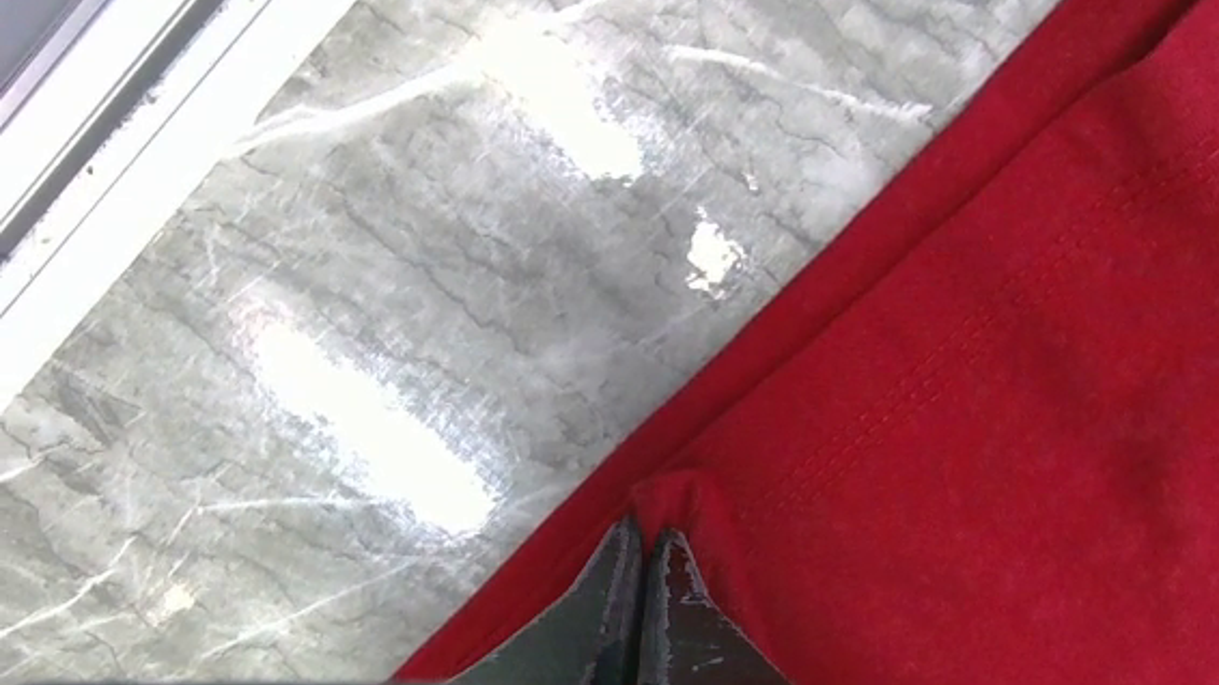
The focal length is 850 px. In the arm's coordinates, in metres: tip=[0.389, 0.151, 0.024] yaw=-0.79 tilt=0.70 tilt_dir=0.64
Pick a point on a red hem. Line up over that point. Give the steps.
Red hem: pixel (950, 358)
Spot straight below the gripper: (648, 529)
Error right in the picture ≈ 0.055 m
Error up in the picture ≈ 0.033 m
Picture right, in the arm's axes = (cos(yaw), sin(yaw)) = (cos(-0.79), sin(-0.79)) = (0.704, -0.710)
Picture up, in the arm's axes = (-sin(yaw), cos(yaw)) = (0.710, 0.704)
Move = error right * picture right + error up * picture up = 0.055 * (0.704, -0.710) + 0.033 * (0.710, 0.704) = (0.062, -0.016) m
New position = tip + move = (0.389, 0.151) + (0.062, -0.016) = (0.451, 0.135) m
Distance to move = sqrt(0.062^2 + (-0.016)^2) = 0.064 m
Lined up to begin with (within 0.02 m)? 0.064 >= 0.02, so no
